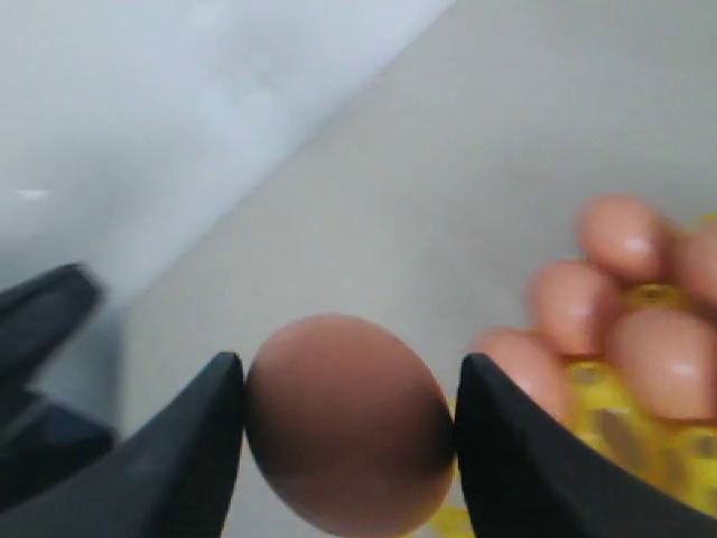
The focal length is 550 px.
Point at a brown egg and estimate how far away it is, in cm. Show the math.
Location: (350, 425)
Opposite edges: (247, 426), (450, 426)
Span in the image = 450 − 247 = 203 px
True span ≈ 4.0 cm
Depth = focal length × true span ÷ span in the image = 550 × 4.0 ÷ 203 = 10.8 cm
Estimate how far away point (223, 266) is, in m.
0.65
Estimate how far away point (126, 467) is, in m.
0.07
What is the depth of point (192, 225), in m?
0.71
